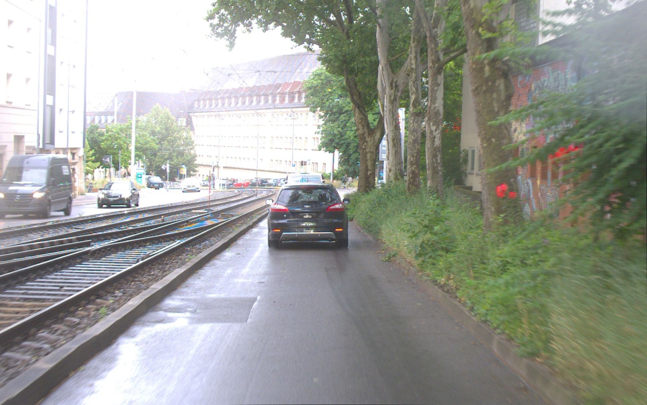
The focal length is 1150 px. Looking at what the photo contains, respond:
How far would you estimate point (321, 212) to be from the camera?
978 inches

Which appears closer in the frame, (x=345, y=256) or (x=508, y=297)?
(x=508, y=297)

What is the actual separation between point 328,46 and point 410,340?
48.2 metres

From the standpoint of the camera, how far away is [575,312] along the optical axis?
7790mm

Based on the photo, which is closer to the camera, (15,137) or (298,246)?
(298,246)

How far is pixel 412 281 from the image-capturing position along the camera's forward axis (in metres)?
16.8

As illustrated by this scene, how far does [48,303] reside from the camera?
14.2 meters

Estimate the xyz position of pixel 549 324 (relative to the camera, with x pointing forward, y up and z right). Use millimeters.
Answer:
(9310, -1012, 1841)

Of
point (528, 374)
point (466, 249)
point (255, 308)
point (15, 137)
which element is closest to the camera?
point (528, 374)

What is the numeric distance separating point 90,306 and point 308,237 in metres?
12.1

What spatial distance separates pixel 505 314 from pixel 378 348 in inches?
59.3

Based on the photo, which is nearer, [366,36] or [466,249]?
[466,249]

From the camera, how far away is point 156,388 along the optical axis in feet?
26.4

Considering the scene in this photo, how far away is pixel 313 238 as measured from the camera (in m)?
25.6

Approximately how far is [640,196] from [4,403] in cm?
526

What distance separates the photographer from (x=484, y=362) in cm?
929

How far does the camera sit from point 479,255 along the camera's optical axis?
13.7 meters

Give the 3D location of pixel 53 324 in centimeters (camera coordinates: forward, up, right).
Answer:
(1193, -129, -276)

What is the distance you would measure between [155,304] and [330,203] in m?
12.0

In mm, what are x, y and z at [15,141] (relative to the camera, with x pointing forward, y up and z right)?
(61808, 3030, -16360)

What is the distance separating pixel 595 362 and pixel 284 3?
44102 millimetres

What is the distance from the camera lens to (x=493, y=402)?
25.0 ft

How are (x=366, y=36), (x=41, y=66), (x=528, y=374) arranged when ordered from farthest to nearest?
(x=41, y=66)
(x=366, y=36)
(x=528, y=374)
